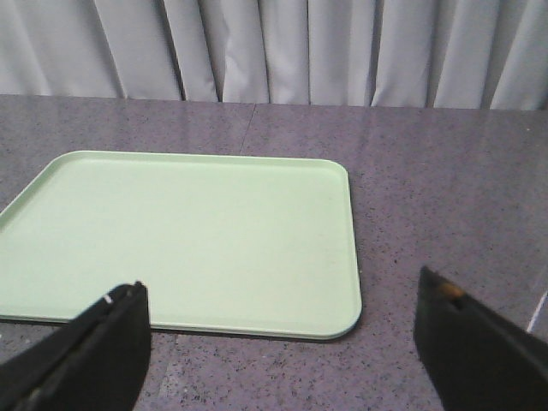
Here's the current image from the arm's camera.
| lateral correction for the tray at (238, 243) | Left. |
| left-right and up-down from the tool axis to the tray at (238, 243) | Left 38mm, down 124mm. |
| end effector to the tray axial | 284mm. |
